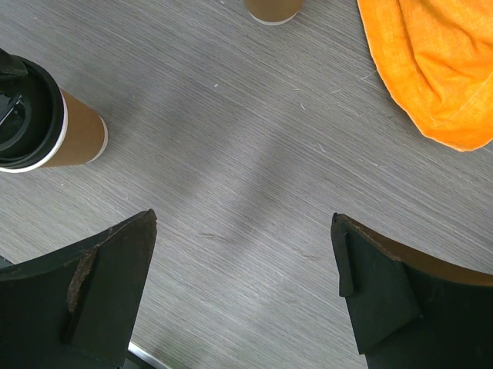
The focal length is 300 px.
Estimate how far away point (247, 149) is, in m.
0.324
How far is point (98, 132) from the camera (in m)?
0.309
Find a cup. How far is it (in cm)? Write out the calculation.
Location: (267, 11)
Opposite edges: (249, 12), (296, 12)
Size in the image = 296 - 249 = 47 px
Real size ≈ 4.8 cm
Depth = focal length * real size / size in the image = 300 * 4.8 / 47 = 30.6 cm
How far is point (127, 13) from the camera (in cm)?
33.1
